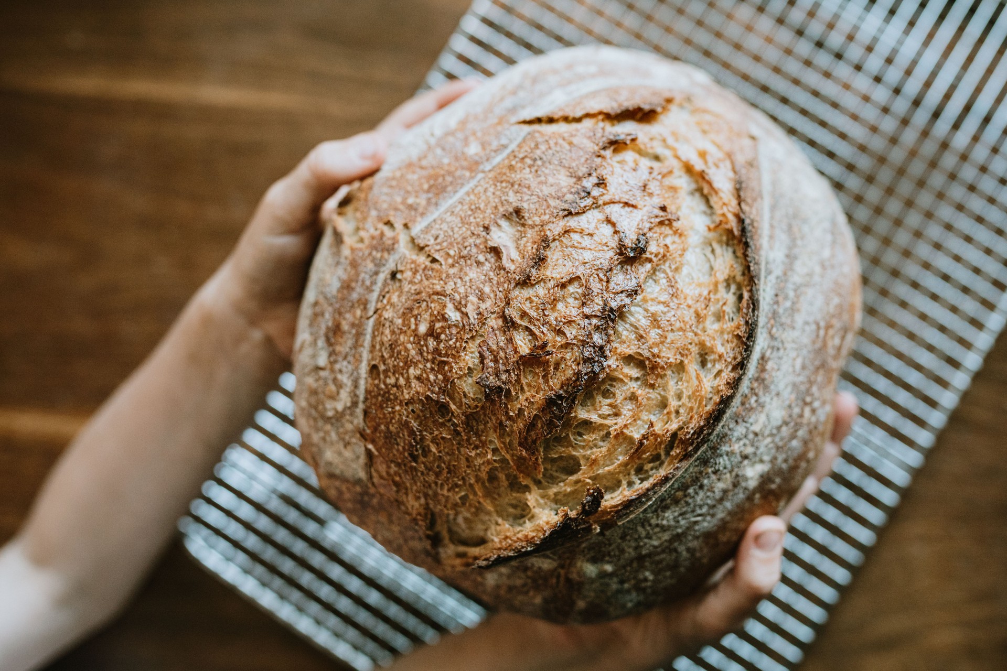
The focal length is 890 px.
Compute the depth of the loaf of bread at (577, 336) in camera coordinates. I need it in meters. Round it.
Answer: ~0.35 m
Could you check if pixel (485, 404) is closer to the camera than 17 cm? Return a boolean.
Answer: false
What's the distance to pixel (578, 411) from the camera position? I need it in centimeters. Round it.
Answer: ~36 cm
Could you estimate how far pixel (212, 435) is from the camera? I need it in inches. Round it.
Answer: ~21 in
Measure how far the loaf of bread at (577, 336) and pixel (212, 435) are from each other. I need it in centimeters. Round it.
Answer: ~27 cm
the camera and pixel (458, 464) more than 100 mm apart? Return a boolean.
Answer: true
